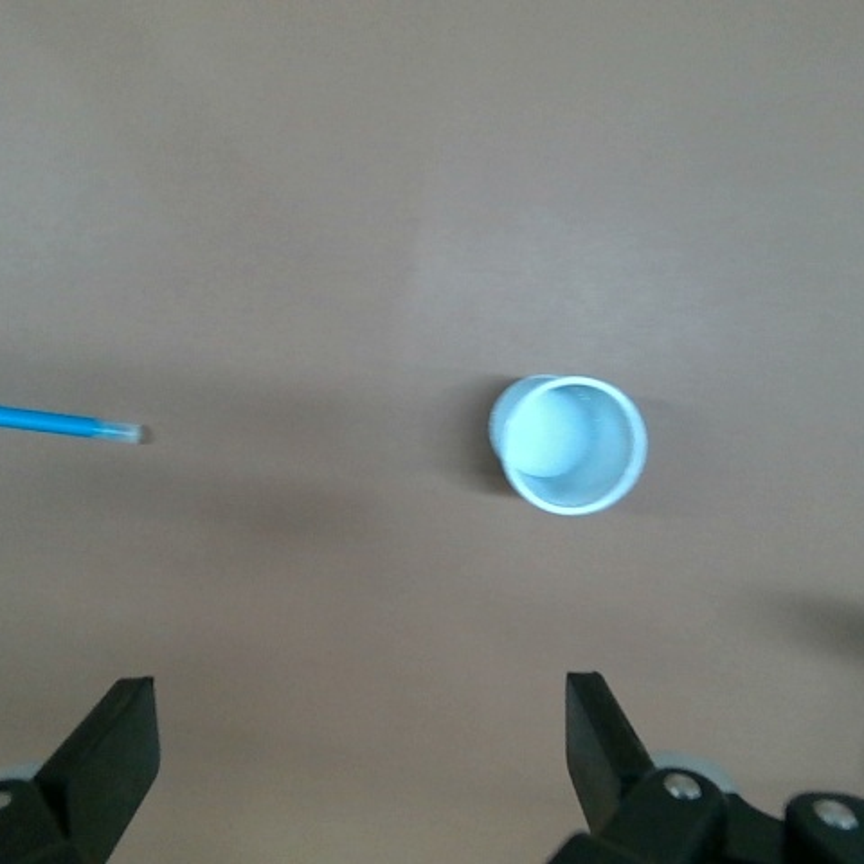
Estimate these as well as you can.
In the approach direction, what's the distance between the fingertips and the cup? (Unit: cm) 37.0 cm more.
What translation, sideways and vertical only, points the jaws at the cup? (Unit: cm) The move is 13.8 cm to the right and 1.8 cm up.
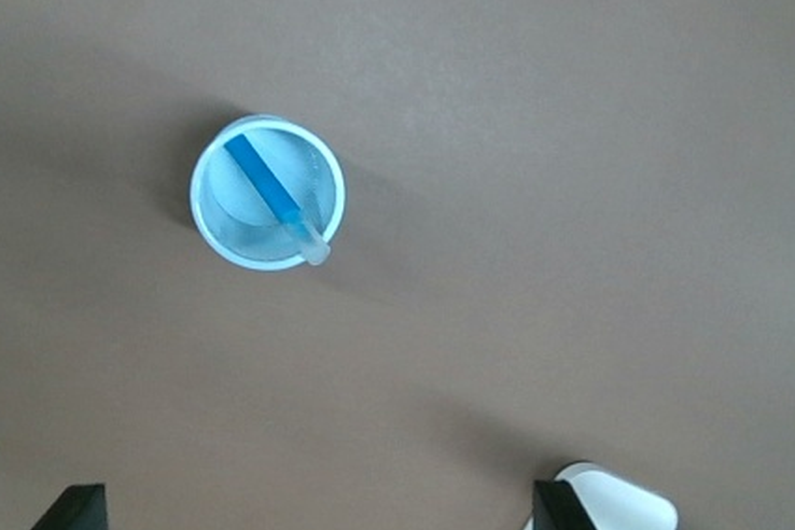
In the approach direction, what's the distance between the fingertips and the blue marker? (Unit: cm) 32.3 cm more.
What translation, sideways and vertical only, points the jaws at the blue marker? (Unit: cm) The move is 6.1 cm to the left and 7.3 cm up.
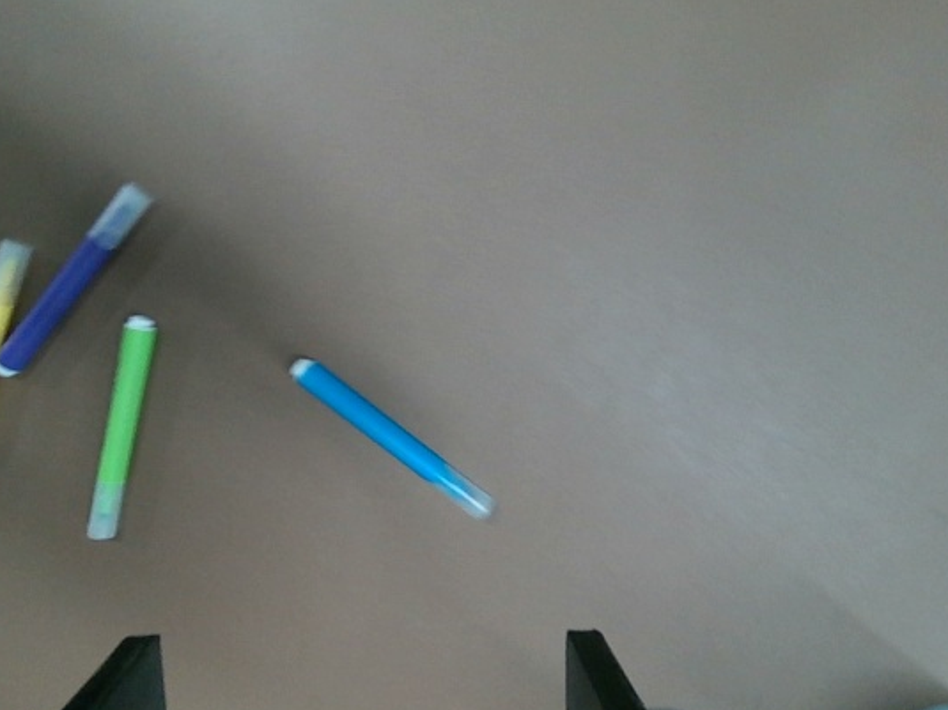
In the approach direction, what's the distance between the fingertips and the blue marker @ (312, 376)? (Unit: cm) 21.3 cm more.
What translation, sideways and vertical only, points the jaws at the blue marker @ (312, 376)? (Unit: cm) The move is 4.0 cm to the left and 4.6 cm up.
